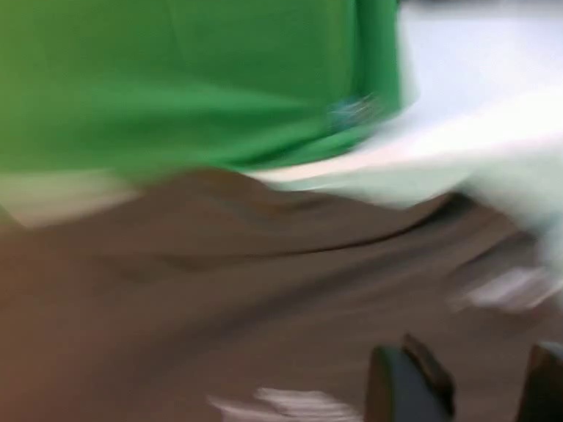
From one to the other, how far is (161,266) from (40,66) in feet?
0.831

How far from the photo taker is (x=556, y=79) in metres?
0.750

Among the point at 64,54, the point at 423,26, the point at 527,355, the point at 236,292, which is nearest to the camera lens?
the point at 527,355

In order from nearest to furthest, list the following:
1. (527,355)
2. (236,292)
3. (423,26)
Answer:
(527,355) < (236,292) < (423,26)

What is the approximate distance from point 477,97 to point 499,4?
1.462 ft

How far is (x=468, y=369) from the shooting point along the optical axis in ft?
1.253

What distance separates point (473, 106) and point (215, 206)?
0.299 metres

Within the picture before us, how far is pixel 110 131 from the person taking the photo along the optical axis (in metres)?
0.692

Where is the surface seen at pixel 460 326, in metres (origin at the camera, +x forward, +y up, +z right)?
(0.416, -0.071, 0.108)

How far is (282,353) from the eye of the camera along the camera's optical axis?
1.447ft

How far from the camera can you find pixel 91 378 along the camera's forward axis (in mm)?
465

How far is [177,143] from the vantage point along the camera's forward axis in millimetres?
703

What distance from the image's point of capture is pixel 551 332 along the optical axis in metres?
0.391

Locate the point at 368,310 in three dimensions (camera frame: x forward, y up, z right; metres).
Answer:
(0.456, -0.067, 0.058)

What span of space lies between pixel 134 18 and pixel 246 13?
11.0 cm

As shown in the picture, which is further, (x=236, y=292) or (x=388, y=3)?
(x=388, y=3)

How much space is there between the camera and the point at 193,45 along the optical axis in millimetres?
664

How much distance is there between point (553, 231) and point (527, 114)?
0.753ft

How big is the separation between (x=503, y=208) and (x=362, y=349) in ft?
0.592

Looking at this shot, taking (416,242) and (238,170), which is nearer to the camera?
(416,242)

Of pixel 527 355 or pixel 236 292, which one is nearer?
pixel 527 355

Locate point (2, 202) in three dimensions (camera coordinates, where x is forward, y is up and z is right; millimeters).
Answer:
(718, 10, -310)

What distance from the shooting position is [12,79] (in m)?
0.663
